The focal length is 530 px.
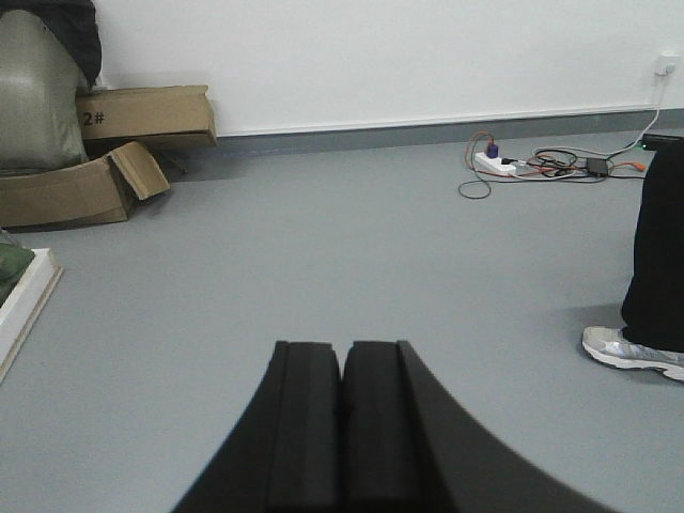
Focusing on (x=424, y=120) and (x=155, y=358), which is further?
(x=424, y=120)

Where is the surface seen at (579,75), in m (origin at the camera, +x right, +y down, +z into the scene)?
(1.123, -0.772, 2.519)

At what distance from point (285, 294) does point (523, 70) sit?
162.4 centimetres

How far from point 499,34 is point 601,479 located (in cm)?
189.7

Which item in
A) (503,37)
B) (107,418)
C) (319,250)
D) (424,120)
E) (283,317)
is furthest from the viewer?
(424,120)

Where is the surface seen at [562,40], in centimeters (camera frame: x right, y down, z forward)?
(99.7, -89.8, 240.9)

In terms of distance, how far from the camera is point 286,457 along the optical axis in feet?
0.291

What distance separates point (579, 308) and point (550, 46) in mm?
1414

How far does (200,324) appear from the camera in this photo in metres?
1.512

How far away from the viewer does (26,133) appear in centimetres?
178.9

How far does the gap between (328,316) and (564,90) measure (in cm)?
177.6

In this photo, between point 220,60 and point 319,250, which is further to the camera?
point 220,60

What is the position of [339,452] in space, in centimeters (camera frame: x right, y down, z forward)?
(0.0, 3.8, 9.4)

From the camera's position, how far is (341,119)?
2505 mm

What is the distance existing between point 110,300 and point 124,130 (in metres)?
0.790

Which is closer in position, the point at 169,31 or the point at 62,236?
the point at 62,236

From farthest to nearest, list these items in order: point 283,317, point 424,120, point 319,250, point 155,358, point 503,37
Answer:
1. point 424,120
2. point 503,37
3. point 319,250
4. point 283,317
5. point 155,358

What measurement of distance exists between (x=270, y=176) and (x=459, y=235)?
903mm

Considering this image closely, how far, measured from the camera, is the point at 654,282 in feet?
3.892

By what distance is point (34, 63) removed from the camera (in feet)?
6.044

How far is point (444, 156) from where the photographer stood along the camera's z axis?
2.480m

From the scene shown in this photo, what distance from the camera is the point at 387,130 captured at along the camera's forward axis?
254.4cm

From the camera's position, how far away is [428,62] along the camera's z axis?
7.857ft
